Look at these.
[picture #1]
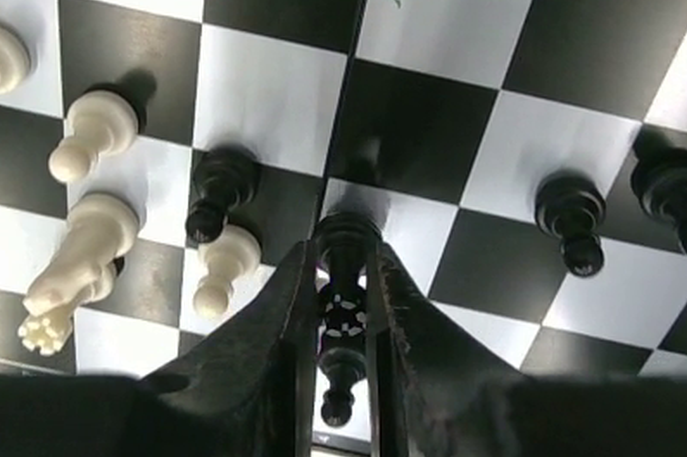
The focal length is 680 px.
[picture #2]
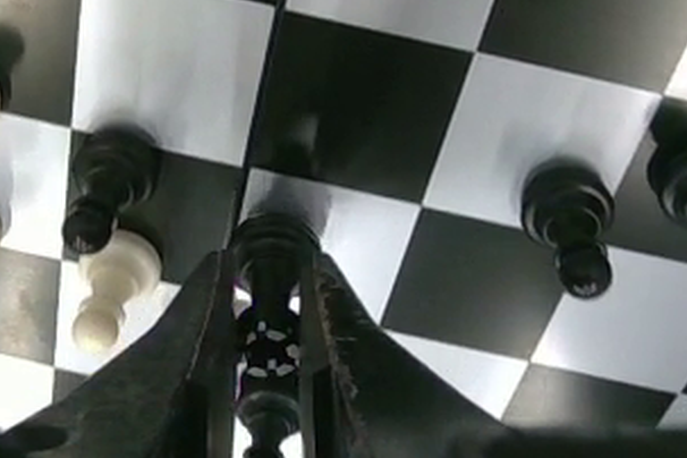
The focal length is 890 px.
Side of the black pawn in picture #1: right.
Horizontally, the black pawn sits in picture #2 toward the right.
